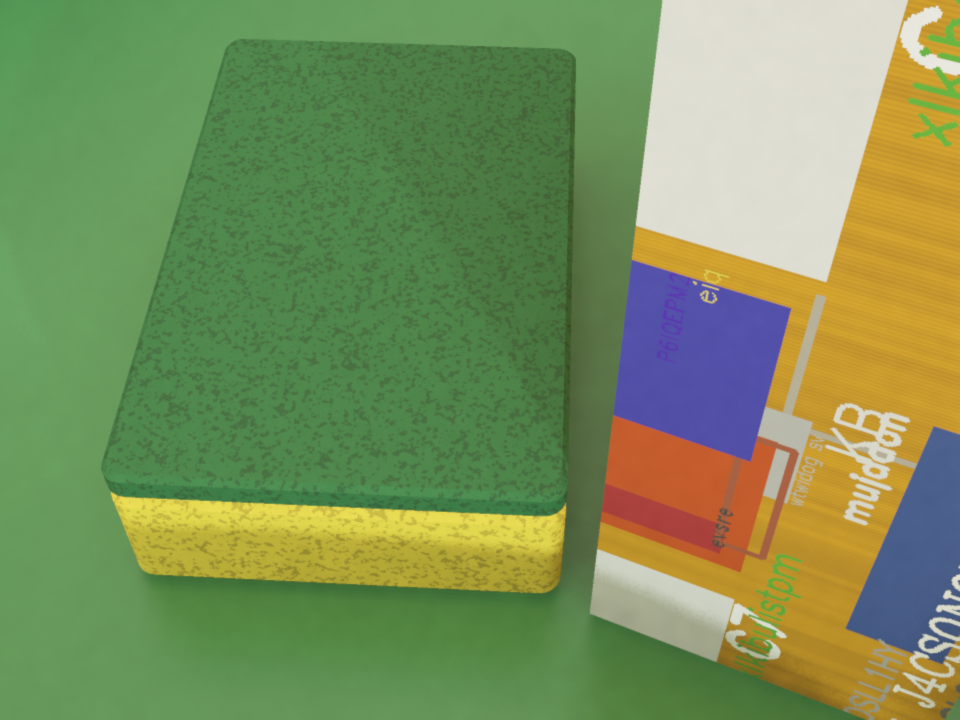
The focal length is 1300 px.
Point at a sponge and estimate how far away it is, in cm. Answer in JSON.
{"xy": [361, 325], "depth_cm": 22.2}
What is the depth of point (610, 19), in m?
0.328
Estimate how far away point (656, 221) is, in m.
0.148
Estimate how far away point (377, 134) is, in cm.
25.4
